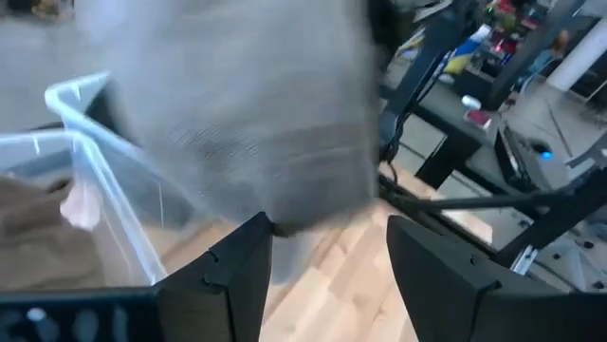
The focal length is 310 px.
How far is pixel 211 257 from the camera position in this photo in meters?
0.07

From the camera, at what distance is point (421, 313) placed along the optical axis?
0.272ft

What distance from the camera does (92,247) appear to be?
367mm

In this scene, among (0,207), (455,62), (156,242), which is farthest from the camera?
(455,62)

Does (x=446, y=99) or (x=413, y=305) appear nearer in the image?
(x=413, y=305)

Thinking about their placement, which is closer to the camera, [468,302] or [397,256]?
[468,302]

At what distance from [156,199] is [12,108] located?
1.67 metres

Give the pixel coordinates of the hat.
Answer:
[246,113]

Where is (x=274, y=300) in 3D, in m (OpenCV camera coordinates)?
(-0.053, 0.212, 0.512)

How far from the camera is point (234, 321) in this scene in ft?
0.21

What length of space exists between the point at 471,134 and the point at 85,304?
1035 millimetres

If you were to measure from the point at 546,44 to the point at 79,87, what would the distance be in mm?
994

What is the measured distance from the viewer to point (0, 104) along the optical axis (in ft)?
5.02

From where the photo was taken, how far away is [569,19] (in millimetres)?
707

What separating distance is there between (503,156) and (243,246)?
3.887 ft

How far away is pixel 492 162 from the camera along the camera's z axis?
104.1cm

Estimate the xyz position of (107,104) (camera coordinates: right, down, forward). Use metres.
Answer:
(-0.303, -0.106, 0.464)

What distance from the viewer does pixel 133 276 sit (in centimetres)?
33.0
